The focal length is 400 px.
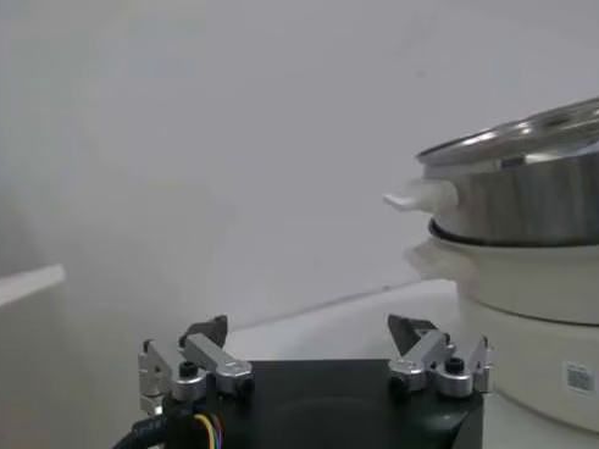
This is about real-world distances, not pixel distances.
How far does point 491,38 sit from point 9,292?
0.72 m

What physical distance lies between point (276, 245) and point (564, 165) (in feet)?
1.59

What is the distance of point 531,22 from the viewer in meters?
0.61

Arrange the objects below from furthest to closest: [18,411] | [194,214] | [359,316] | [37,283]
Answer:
[18,411] > [194,214] > [359,316] > [37,283]

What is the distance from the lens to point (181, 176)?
66.0 centimetres

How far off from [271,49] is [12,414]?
82.0cm

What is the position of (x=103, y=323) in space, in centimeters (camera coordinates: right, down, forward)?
(-35.4, 17.9, 70.6)

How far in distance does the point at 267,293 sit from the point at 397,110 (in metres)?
0.37

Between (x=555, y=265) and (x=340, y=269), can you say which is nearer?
(x=555, y=265)

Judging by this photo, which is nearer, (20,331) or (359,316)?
(359,316)

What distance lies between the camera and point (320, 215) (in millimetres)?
668

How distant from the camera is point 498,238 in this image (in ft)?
0.96

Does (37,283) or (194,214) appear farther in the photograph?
(194,214)

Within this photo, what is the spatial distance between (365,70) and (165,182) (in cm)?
36.9

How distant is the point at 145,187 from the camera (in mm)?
664

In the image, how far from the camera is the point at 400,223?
0.67 m

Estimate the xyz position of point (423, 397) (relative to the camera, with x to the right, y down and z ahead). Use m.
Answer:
(0.046, 0.064, 0.148)

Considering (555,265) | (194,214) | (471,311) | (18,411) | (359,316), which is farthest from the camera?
(18,411)

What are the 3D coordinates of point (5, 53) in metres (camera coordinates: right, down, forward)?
(-0.475, -0.276, 0.629)

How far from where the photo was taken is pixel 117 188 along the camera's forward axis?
66.4 centimetres

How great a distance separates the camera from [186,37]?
0.62m

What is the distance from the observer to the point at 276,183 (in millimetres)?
660

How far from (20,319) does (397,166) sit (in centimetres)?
71.8
